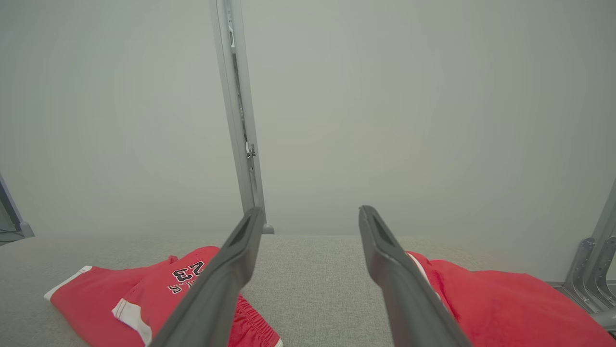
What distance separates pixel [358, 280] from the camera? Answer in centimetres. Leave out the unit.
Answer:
32.0
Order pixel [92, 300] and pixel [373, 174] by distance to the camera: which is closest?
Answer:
pixel [92, 300]
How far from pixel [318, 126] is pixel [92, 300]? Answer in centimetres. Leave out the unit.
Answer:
55.3
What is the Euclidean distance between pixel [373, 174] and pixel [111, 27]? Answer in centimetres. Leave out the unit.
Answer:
79.9
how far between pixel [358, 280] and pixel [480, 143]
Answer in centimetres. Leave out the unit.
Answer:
51.8
